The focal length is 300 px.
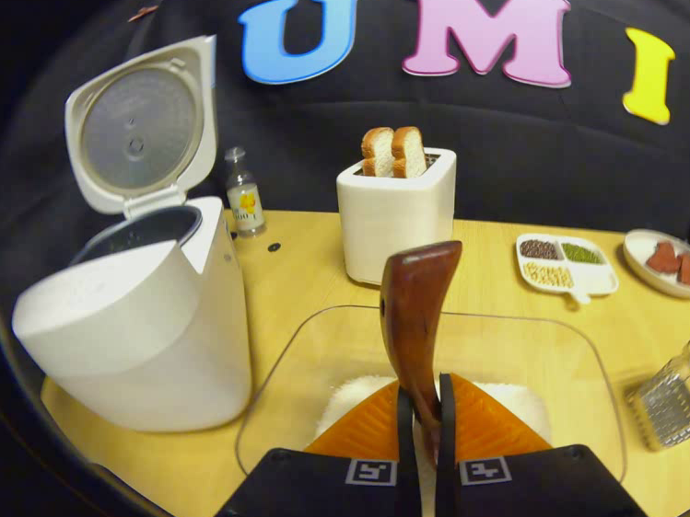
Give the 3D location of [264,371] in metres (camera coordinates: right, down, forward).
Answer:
(-0.093, 0.134, 0.292)

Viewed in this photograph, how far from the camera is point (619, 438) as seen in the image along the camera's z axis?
0.124m

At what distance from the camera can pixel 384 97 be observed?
1.762 ft

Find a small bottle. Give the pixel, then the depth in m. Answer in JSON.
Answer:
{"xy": [244, 205], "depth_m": 0.543}

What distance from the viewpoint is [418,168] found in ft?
1.087

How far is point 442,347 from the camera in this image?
28.6 cm

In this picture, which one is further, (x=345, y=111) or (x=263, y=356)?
(x=345, y=111)

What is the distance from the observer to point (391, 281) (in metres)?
0.083

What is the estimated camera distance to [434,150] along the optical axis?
16.72 inches

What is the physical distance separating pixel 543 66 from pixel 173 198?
0.706m

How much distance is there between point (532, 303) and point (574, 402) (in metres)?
0.162

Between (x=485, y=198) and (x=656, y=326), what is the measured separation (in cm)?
47.0

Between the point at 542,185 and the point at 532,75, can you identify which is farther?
the point at 542,185

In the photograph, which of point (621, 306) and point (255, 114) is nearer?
point (621, 306)

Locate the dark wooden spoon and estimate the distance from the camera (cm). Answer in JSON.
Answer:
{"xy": [415, 308], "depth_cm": 8.7}

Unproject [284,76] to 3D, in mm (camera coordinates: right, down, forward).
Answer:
(-175, -463, 558)

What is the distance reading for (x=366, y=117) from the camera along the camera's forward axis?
578 millimetres

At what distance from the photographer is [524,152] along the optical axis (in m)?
0.502

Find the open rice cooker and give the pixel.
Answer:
(138, 327)

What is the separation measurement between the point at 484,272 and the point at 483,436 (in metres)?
0.345

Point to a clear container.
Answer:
(571, 345)

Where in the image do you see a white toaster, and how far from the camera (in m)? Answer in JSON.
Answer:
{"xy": [394, 212], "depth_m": 0.315}
